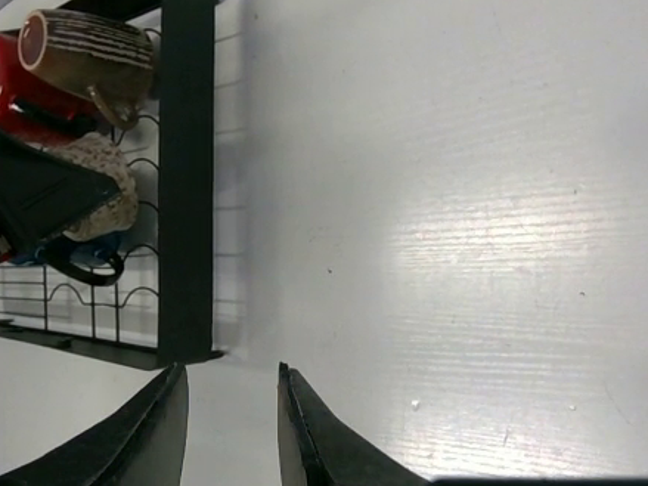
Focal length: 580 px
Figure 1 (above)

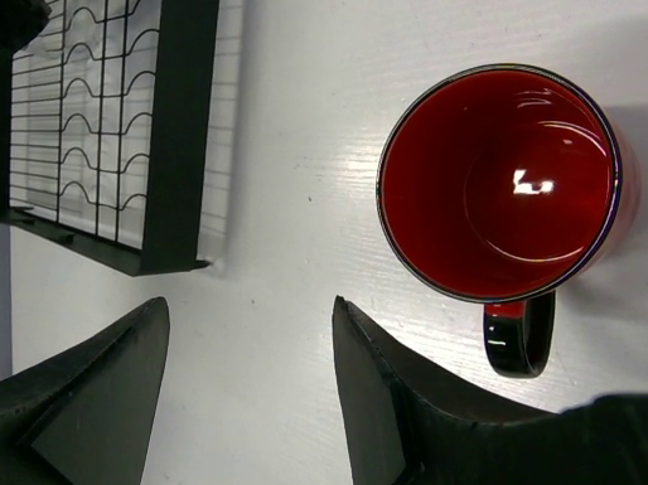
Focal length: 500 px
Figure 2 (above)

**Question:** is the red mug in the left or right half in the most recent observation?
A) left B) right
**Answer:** B

